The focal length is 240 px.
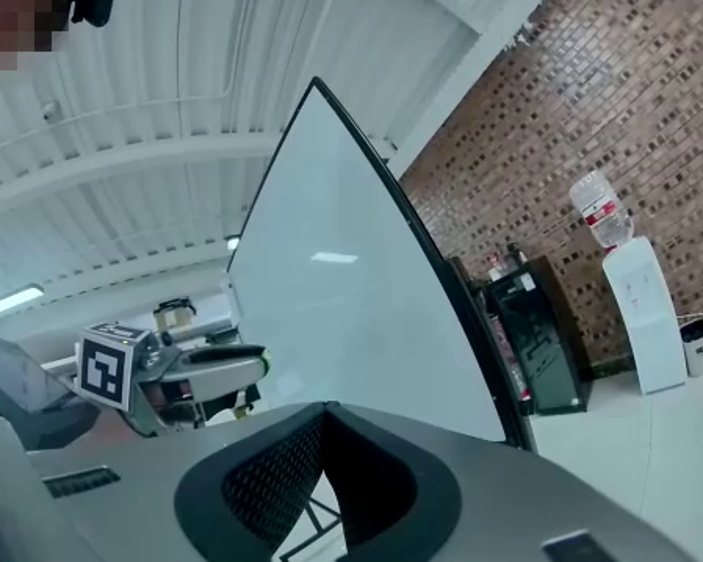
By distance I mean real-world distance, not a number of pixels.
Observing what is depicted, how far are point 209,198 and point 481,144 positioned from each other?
9.819 ft

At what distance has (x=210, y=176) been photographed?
2.147m

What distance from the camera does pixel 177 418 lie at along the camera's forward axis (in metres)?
0.180

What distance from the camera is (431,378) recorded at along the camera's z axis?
47.1cm

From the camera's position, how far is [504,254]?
2110 millimetres

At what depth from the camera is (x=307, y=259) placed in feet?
2.383

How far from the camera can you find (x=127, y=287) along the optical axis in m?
2.725

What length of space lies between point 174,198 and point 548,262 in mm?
3813

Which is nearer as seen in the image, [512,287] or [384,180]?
[384,180]

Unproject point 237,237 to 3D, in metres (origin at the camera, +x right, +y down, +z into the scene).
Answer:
(-1.342, -0.523, 2.574)

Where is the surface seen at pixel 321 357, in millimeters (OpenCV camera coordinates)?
(-95, 252, 749)

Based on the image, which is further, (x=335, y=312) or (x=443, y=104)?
(x=443, y=104)

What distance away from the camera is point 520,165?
5.856ft

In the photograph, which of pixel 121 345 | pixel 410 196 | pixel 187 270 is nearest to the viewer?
pixel 121 345

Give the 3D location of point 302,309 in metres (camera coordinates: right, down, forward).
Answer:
(-0.164, 0.096, 0.788)

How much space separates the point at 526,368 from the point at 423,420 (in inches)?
70.14

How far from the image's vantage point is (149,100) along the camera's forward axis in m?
1.156

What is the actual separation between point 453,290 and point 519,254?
1.980 meters

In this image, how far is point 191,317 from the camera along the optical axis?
286.7cm

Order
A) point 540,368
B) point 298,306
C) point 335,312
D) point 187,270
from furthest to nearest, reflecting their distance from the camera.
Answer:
point 187,270 > point 540,368 > point 298,306 > point 335,312

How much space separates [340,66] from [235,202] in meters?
1.947

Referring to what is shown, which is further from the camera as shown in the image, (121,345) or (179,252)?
(179,252)

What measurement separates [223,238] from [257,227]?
2763mm
